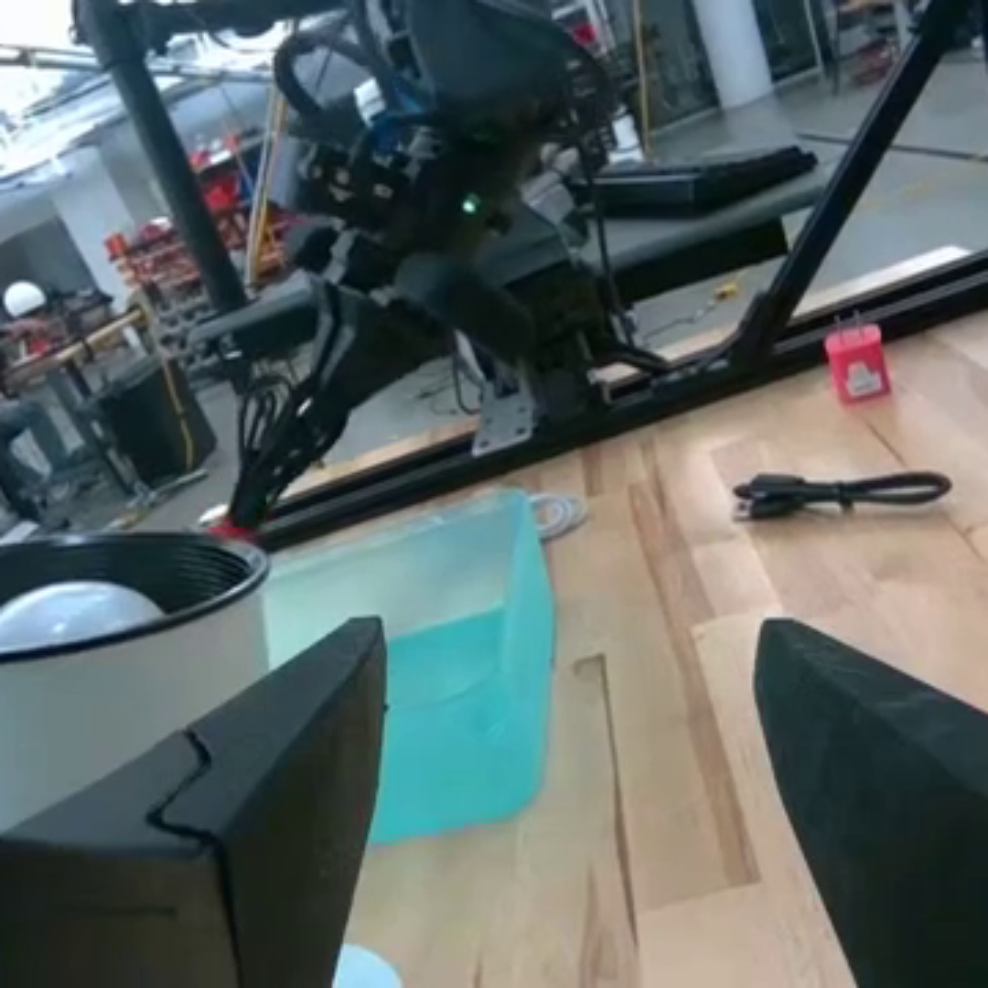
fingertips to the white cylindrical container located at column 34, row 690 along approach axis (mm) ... 77
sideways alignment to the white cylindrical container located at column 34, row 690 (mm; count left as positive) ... 115
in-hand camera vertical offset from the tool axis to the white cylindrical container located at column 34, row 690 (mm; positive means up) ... -53
